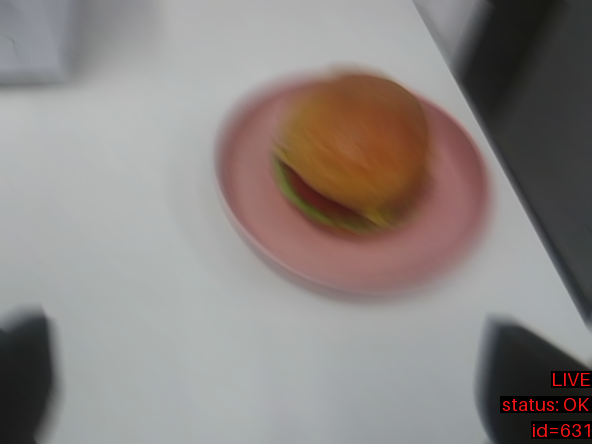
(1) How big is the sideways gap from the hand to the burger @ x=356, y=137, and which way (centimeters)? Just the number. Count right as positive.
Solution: 5.7
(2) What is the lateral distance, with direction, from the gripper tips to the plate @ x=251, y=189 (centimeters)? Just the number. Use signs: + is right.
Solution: -0.9
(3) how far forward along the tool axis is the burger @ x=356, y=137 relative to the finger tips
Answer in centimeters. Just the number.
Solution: 24.6
